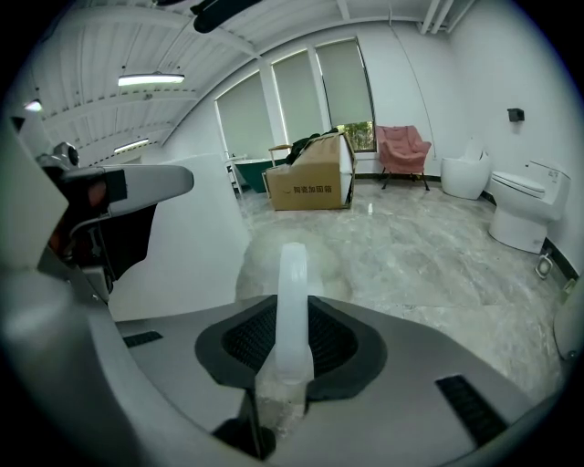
> whats closer to the camera the pink chair near 404,145 or the spot at pixel 412,219
the spot at pixel 412,219
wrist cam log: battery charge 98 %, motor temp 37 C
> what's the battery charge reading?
98 %
> what is distance of the spot at pixel 406,262 to the camera
around 22.4 in
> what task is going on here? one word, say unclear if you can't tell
Unclear
> Compared to the spot at pixel 404,226, how much farther from the lens is the spot at pixel 359,205?
around 16.9 in
> Of the spot at pixel 343,171 and the spot at pixel 358,184, which has the smaller depth?
the spot at pixel 343,171
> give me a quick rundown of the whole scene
A fisheye view of a bright room with white walls, a shiny grey marble-look floor and tall windows with blinds. A cardboard box, a pink chair and a white toilet stand around the room. Grey and black gripper hardware fills the foreground, with a pale upright piece in the middle.
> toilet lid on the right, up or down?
Down
